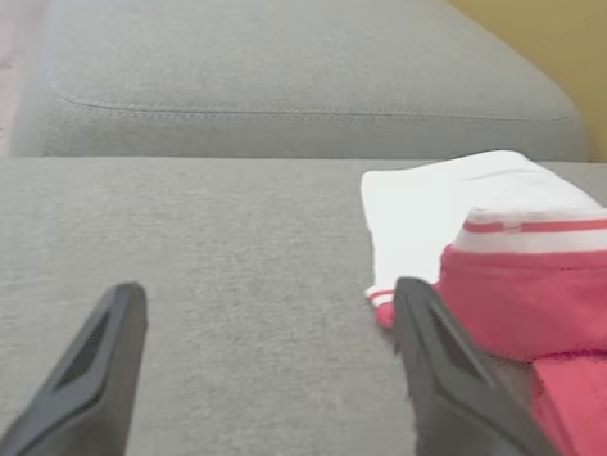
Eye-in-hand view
Please identify which of point <173, 161> and point <593, 49> is nearest the camera.

Point <173, 161>

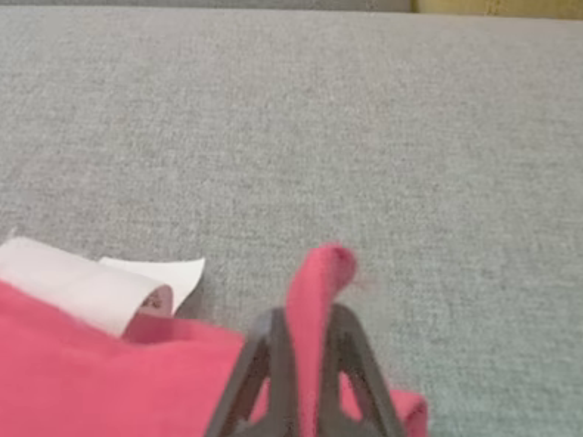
Please identify which of point <493, 318> and point <517, 121> is nearest the camera.

Point <493, 318>

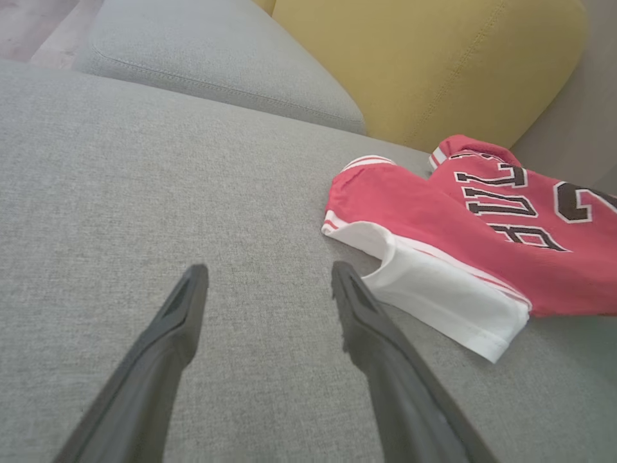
Please identify which of point <470, 404> and point <120, 263> is nearest the camera.

Point <120, 263>

